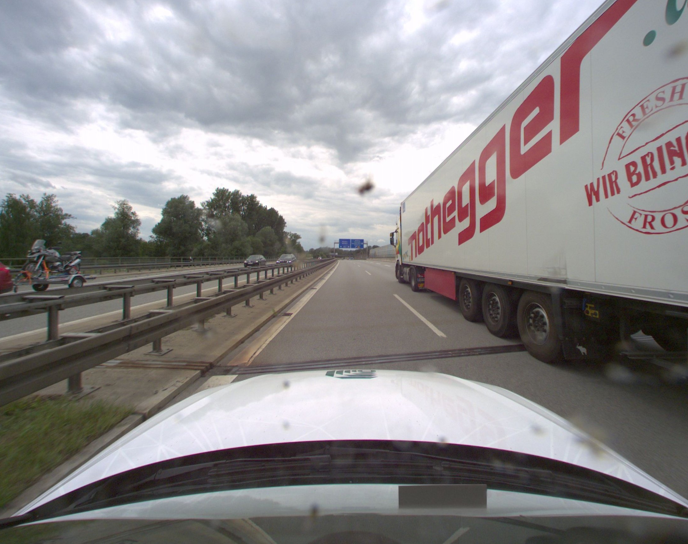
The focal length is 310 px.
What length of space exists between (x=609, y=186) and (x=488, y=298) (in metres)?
3.34

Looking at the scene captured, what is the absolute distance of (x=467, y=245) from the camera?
6541mm

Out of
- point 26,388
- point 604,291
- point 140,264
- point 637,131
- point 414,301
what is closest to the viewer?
point 26,388

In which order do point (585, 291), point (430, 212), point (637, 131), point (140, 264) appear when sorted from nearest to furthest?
point (637, 131) < point (585, 291) < point (430, 212) < point (140, 264)

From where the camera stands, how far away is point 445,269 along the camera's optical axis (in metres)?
8.05

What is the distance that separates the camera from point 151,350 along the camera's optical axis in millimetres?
4623

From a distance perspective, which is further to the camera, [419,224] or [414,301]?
[419,224]

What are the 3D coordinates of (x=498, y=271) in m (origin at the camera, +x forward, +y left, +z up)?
(5.22, -2.64, 0.01)

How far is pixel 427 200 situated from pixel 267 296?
6232 mm

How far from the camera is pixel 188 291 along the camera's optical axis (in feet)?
37.0

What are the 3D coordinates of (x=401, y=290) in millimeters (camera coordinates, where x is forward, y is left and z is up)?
(13442, -2511, -758)

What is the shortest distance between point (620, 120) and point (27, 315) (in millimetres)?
7249

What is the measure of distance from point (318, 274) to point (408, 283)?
411 inches

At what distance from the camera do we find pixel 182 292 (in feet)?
36.7

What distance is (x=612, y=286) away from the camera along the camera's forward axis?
9.69 ft

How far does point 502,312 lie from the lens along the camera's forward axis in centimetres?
549

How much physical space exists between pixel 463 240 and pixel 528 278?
2.44 meters

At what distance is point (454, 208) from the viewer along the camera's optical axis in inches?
285

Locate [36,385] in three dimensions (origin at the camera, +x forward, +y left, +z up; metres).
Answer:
(2.46, 2.38, -0.86)

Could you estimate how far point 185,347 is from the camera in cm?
496

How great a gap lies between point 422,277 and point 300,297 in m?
4.56

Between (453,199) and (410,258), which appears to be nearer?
(453,199)
